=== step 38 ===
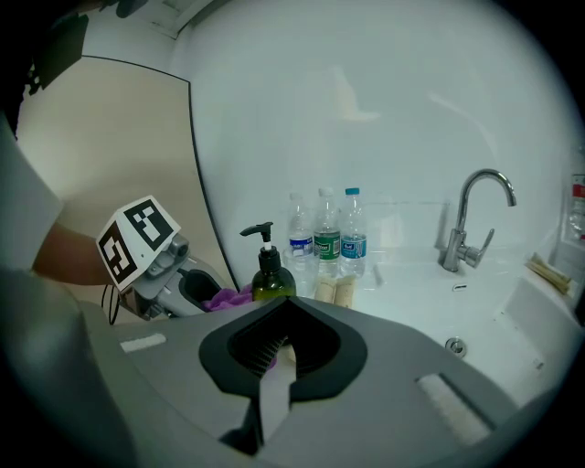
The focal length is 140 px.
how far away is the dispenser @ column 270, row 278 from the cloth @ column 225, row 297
Roughly 7 cm in a straight line.
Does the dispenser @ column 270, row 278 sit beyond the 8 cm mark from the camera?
yes
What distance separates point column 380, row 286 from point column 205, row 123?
Approximately 89 cm.
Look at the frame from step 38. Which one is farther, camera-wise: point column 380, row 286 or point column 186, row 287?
The more distant is point column 380, row 286.
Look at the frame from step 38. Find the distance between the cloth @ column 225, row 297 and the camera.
17 cm from the camera.
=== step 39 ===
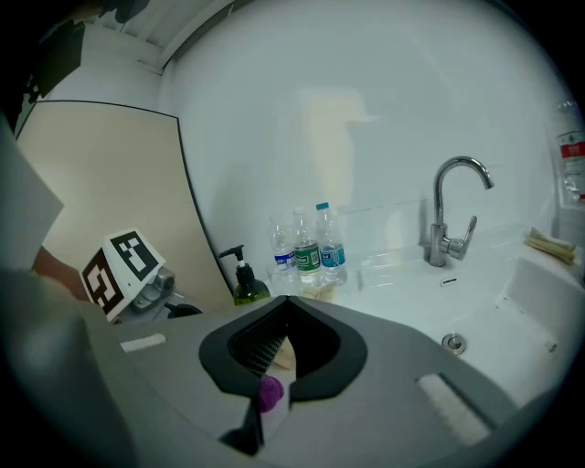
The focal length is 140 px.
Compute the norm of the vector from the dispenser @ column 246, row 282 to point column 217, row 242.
I get 50 cm.
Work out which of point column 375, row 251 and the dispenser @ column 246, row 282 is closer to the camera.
The dispenser @ column 246, row 282 is the nearer one.
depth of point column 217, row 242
62 cm or so.
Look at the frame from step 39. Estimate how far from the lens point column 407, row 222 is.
The depth is 34 cm.
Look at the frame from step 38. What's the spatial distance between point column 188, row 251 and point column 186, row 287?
Looks like 5 cm.
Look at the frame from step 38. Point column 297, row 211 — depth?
34 cm from the camera.
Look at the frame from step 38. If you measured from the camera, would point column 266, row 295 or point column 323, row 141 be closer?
Going with point column 266, row 295.
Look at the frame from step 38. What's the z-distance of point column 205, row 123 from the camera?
Roughly 47 cm.
